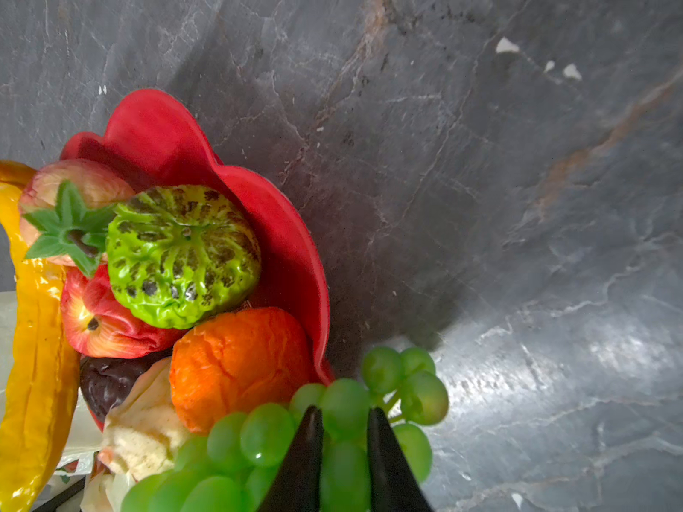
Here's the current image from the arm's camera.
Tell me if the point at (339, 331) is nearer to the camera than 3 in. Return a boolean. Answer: False
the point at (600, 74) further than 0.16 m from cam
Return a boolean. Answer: False
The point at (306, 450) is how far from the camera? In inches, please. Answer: It's roughly 2.7 in from the lens.
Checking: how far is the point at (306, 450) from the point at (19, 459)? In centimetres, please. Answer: Straight line: 20.8 cm.
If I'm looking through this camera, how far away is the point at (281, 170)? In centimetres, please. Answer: That's 16.7 cm.
